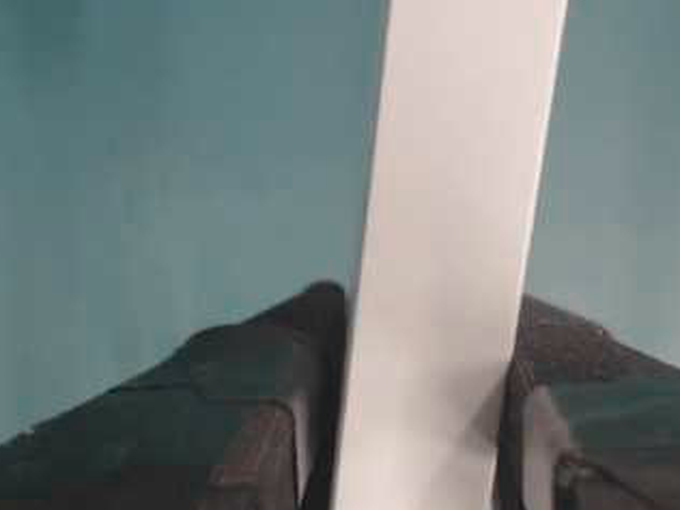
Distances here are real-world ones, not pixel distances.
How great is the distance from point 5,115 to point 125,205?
0.136 feet

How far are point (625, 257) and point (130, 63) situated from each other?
0.151 meters

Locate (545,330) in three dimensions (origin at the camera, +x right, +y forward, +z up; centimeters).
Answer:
(2.0, 12.9, -0.7)

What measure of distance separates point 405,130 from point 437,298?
0.016m

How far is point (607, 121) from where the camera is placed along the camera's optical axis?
1.259ft

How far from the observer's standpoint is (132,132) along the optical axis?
0.388 m

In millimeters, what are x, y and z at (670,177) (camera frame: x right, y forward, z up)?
(94, 388, 22)

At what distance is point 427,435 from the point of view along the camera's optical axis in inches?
5.03

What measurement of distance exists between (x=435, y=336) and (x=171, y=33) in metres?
0.269

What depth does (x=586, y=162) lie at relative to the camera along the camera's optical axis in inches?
15.24

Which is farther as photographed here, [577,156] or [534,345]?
[577,156]

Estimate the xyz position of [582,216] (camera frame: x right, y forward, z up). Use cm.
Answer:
(7.0, 39.2, 1.1)

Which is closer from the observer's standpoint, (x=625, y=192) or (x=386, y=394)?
(x=386, y=394)

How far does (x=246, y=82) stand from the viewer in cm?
38.3

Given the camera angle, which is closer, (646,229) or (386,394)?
(386,394)

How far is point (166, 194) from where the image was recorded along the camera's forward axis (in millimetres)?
393

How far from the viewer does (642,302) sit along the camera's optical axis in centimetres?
39.9

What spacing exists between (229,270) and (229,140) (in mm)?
38

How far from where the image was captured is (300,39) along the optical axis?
0.379 meters

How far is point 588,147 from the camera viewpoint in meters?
0.386
